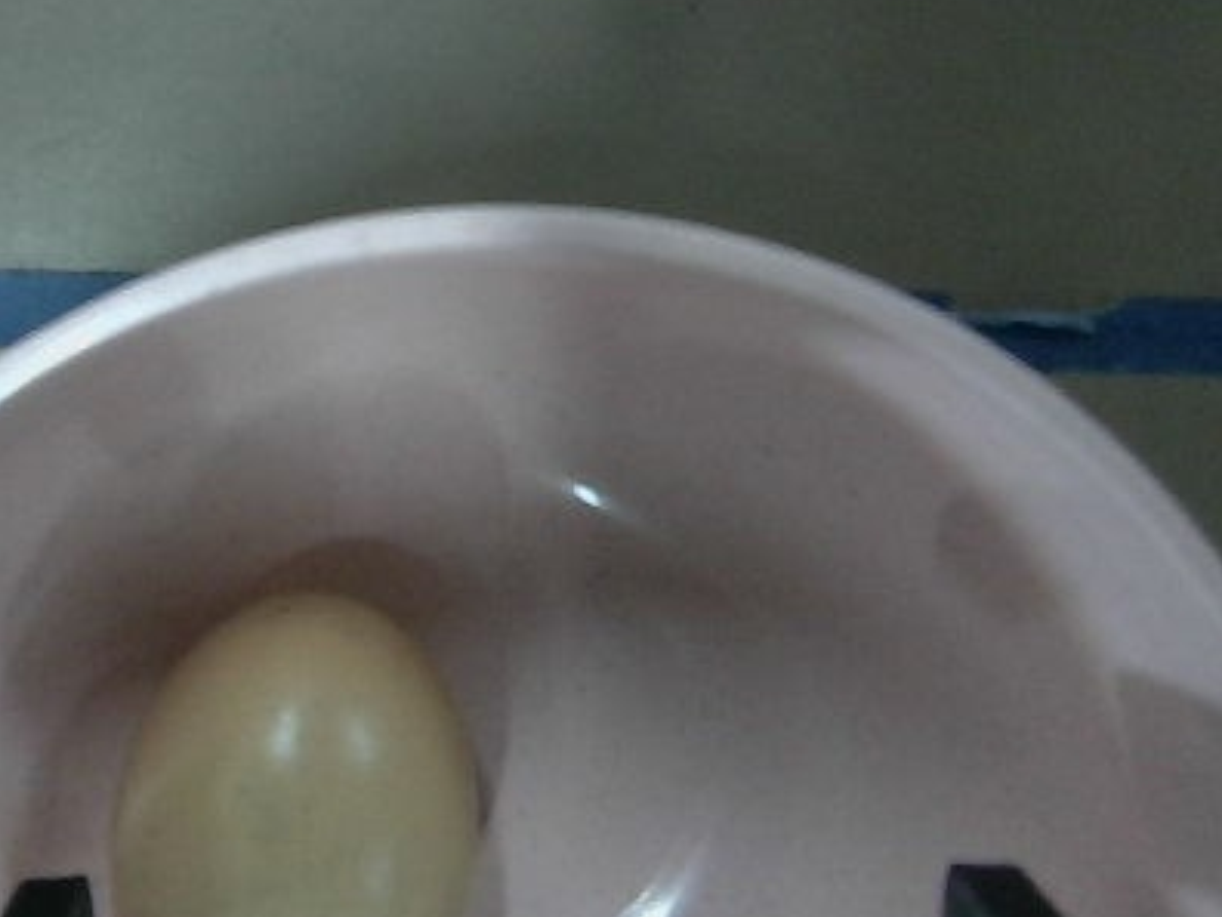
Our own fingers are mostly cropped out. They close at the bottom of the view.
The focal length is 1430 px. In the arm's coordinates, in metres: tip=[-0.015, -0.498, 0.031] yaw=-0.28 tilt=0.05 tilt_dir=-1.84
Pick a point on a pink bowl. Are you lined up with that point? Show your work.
Pink bowl: at (803, 612)
Going straight down, the gripper lands at: (491, 804)
Offset right in the picture ~ 0.038 m
Offset up in the picture ~ 0.028 m
Picture right, in the arm's axes = (cos(yaw), sin(yaw)) = (cos(-0.28), sin(-0.28)) = (0.961, -0.276)
Picture up, in the arm's axes = (-sin(yaw), cos(yaw)) = (0.276, 0.961)
Move = offset right * picture right + offset up * picture up = 0.038 * (0.961, -0.276) + 0.028 * (0.276, 0.961) = (0.044, 0.016) m
Goal = tip + move = (-0.015, -0.498) + (0.044, 0.016) = (0.029, -0.482) m
Distance to move = sqrt(0.044**2 + 0.016**2) = 0.047 m
Lined up (within 0.02 m)? 0.047 >= 0.02, so no
